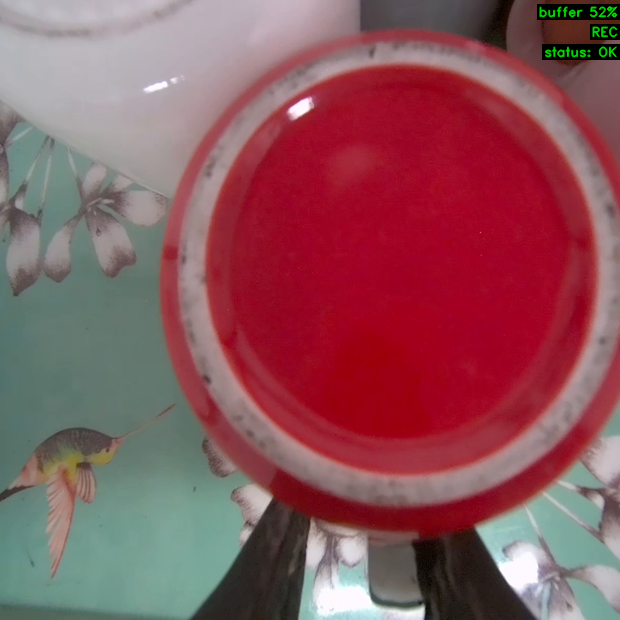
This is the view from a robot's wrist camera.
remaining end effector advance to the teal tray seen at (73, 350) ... 5.9 cm
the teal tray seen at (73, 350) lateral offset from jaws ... left: 12.0 cm
